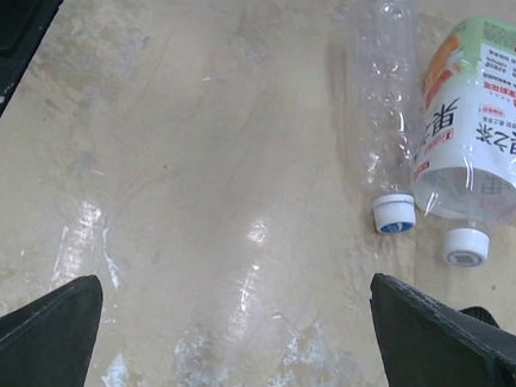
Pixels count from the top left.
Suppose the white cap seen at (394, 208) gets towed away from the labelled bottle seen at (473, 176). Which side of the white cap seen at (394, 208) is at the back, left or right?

right

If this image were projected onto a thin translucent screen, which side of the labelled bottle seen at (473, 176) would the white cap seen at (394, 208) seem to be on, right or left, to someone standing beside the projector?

left

